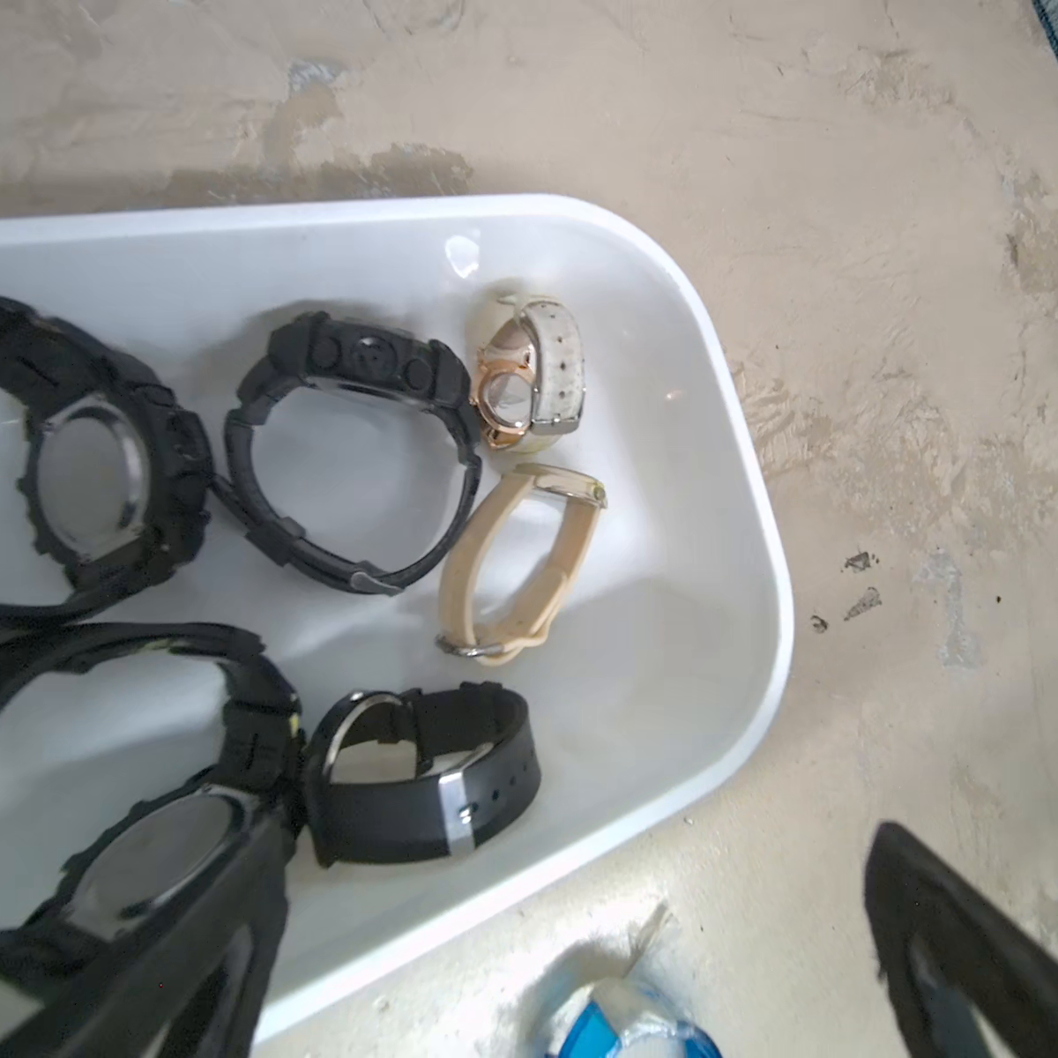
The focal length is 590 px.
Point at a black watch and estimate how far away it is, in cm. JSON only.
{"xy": [322, 350], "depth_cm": 15.5}
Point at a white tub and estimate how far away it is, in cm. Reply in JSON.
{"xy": [651, 685], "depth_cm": 21.5}
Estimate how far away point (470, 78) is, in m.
0.243
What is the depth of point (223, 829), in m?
0.145
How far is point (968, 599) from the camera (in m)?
0.294
